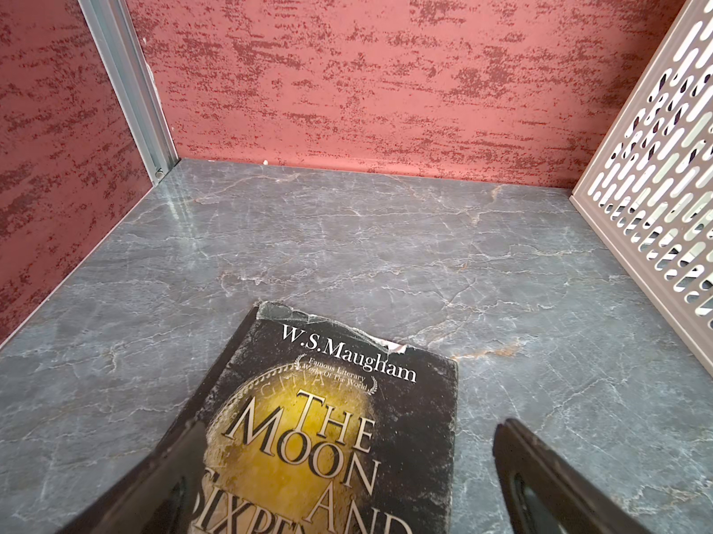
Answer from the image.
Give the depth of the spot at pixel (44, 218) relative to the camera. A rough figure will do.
11 inches
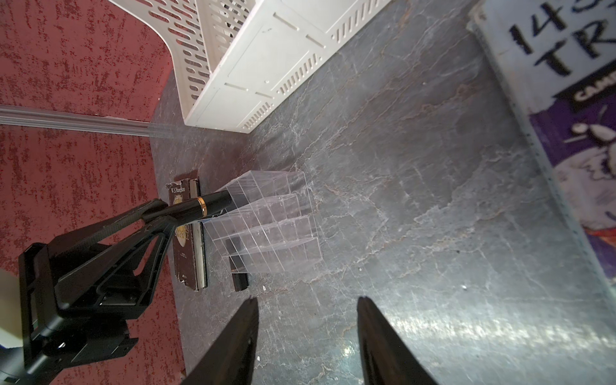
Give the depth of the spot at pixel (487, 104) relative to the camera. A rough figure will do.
5 inches
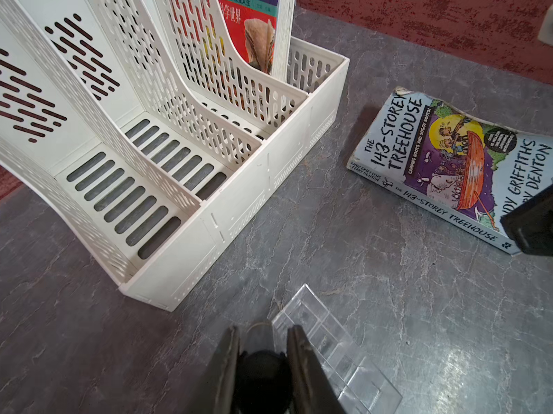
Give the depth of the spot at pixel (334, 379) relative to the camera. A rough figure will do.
8 inches
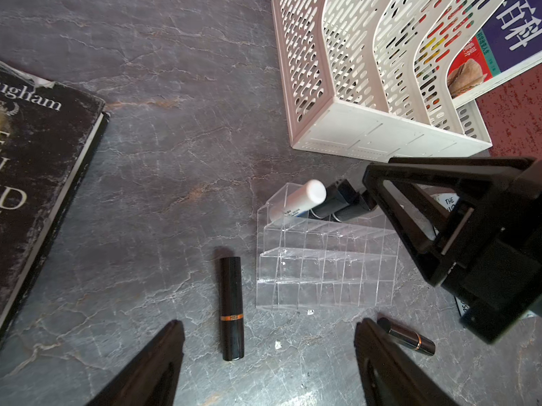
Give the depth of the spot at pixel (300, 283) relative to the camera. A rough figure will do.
10 inches
